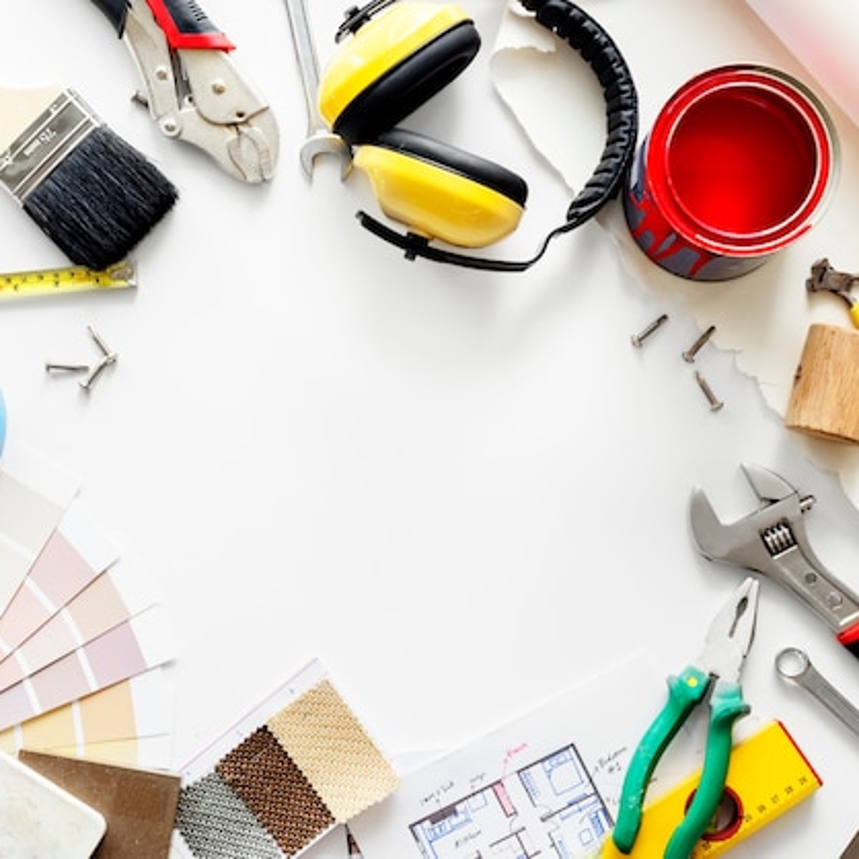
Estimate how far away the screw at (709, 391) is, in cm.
90.8
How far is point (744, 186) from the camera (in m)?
0.86
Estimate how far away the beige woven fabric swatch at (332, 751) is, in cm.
90.1
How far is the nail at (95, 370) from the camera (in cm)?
91.8
